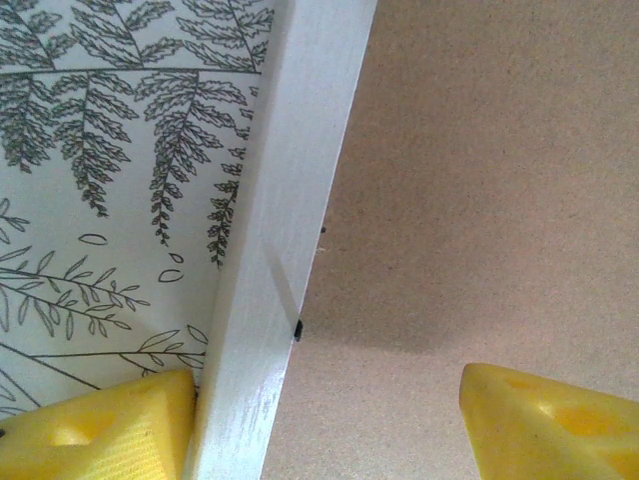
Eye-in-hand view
(1) Compute the norm of the vector from the spot at (329, 322) to the spot at (594, 128). In cm, please.
Solution: It's about 9 centimeters.
(2) What is the depth value of the spot at (594, 128)? In cm, please.
Solution: It's roughly 11 centimeters from the lens.
(3) Does the camera see the spot at (563, 245) from a shorter distance than the spot at (593, 408)? True or false?
Solution: False.
(4) At what distance from the camera does the spot at (455, 98) appear? In cm, please.
Solution: Roughly 10 centimeters from the viewpoint.
(5) What is the direct line distance between the spot at (563, 245) and the spot at (601, 395)? In cm, please.
Solution: Roughly 5 centimeters.
